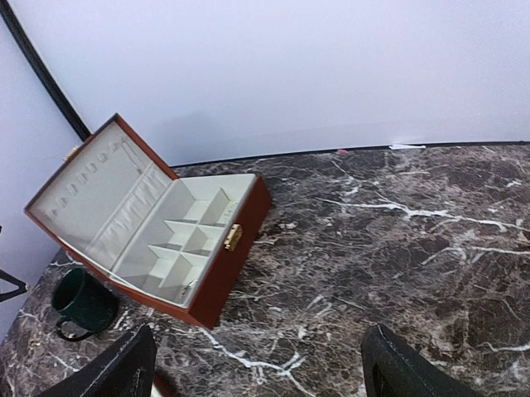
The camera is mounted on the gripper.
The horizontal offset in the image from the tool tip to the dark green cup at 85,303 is 10.2 in to the left.
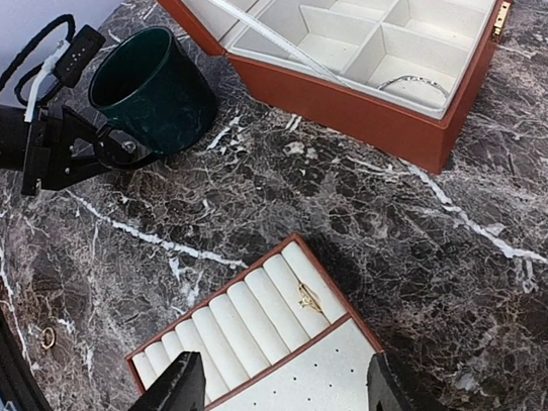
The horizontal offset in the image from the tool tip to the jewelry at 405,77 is 3.7 in to the right.
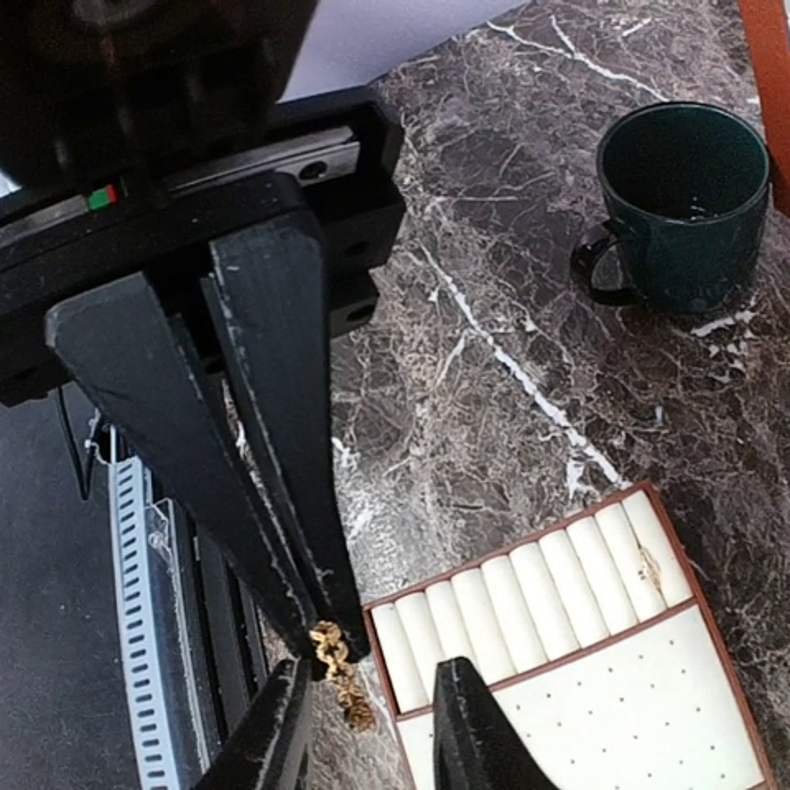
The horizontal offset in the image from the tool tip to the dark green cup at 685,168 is 6.9 in to the right.
